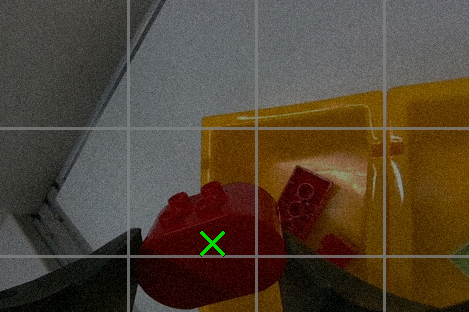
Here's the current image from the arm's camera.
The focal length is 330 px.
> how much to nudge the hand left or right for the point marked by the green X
I'd say 0.003 m to the right.
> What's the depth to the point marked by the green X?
About 0.118 m.
